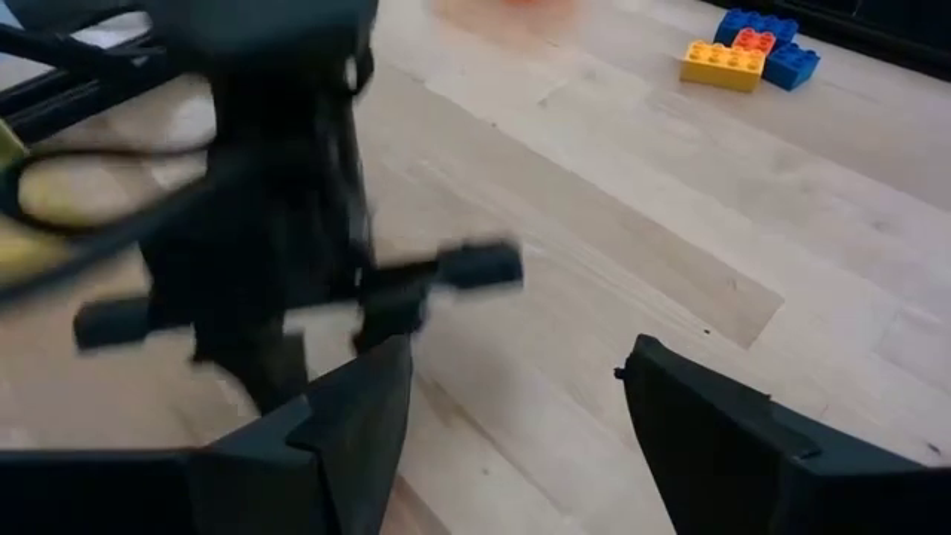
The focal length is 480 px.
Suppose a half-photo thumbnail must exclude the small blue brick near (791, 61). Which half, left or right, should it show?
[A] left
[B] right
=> A
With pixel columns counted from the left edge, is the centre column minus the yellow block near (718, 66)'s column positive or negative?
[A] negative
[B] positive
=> A
